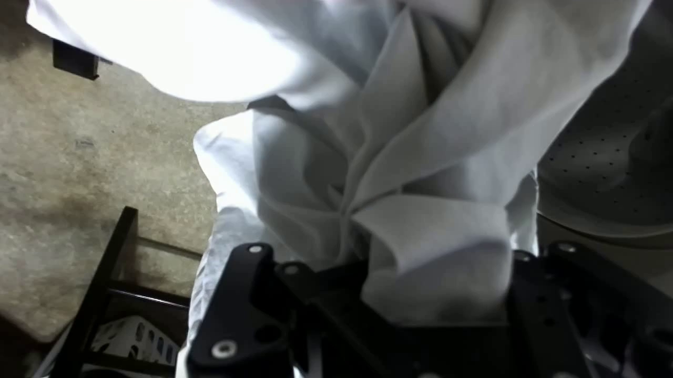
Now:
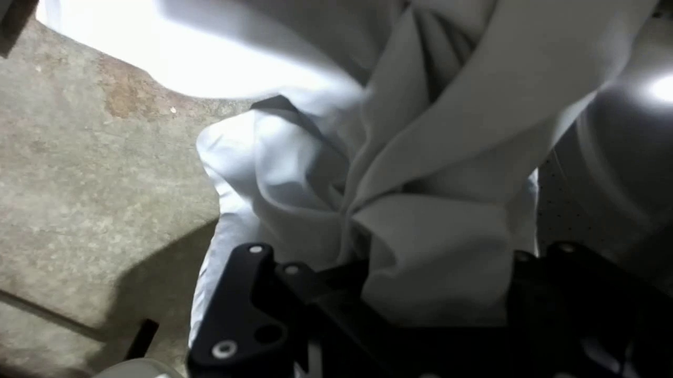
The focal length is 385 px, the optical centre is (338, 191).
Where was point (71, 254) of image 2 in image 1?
[197, 207]
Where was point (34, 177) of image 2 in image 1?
[156, 152]
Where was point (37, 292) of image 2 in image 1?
[182, 240]
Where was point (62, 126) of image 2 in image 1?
[164, 107]
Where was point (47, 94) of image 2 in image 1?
[146, 85]
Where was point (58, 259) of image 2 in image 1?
[189, 212]
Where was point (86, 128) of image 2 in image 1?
[181, 105]
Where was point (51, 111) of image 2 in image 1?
[153, 97]
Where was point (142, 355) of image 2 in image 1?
hidden
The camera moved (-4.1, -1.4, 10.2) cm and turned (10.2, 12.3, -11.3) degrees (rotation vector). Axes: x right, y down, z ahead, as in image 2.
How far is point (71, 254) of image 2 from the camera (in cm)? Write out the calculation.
Match in image 1: (197, 207)
Lens distortion: small
Corrected for the turn = (197, 207) rotated by (-10.2, -12.3, 11.3) degrees = (82, 242)
Disparity in y = 242 - 254 = -12 px
Pixels from centre = 242 - 191 = 51 px
Depth = (focal length · move down - pixels from centre · move ahead) / disparity = (385 · (-1.4) - 51 · 10.2) / (-12) = (-539 - 520.2) / (-12) = -1059.2 / (-12) = 88.3 cm
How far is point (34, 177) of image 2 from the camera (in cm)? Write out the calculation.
Match in image 1: (156, 152)
Lens distortion: small
Corrected for the turn = (156, 152) rotated by (-10.2, -12.3, 11.3) degrees = (51, 172)
Disparity in x = 51 - 34 = 17 px
Pixels from centre = 51 - 338 = -287 px
Depth = (focal length · move right - pixels from centre · move ahead) / disparity = (385 · (-4.1) - (-287) · 10.2) / 17 = (-1578.5 - (-2927.4)) / 17 = 1348.9 / 17 = 79.3 cm
